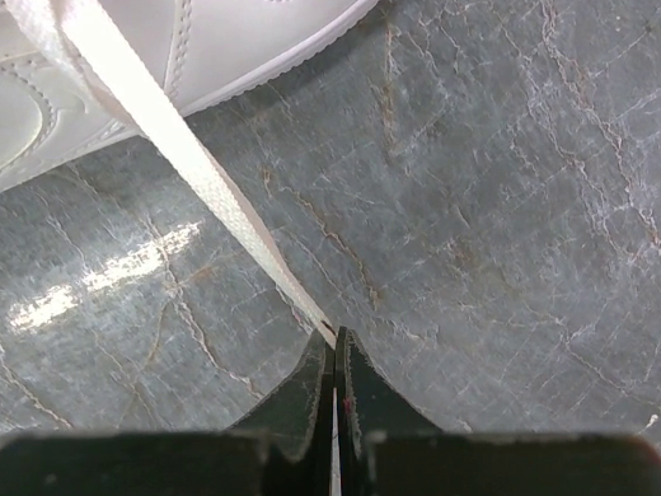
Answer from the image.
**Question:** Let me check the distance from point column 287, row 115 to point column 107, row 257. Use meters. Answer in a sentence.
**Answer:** A straight line from point column 287, row 115 to point column 107, row 257 would be 0.088 m long.

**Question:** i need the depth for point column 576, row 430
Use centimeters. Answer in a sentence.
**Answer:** The depth of point column 576, row 430 is 25.1 cm.

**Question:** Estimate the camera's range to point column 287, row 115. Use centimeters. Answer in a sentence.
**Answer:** Along the camera's viewing axis, point column 287, row 115 is 18.9 cm out.

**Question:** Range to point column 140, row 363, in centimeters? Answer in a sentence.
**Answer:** Looking through the camera, point column 140, row 363 is about 20.4 cm away.

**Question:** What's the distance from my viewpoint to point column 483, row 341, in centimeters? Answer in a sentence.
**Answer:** Seen from the camera, point column 483, row 341 lies at a depth of 22.8 cm.

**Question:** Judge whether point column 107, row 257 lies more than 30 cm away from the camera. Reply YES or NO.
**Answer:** NO

